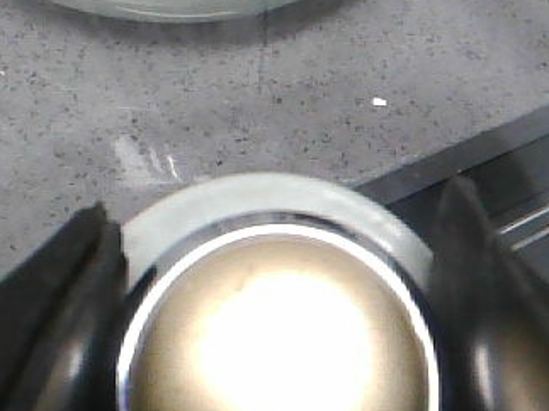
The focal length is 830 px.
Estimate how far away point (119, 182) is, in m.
0.328
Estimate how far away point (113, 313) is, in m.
0.103
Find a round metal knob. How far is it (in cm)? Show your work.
Pixel: (279, 376)
Opposite edges: (119, 389), (435, 365)
Apparent span = sqrt((435 - 119)^2 + (389 - 365)^2) = 317 px
Actual span ≈ 3.8 cm
Depth = focal length * actual span / apparent span = 830 * 3.8 / 317 = 9.9 cm
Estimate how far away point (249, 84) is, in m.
0.363
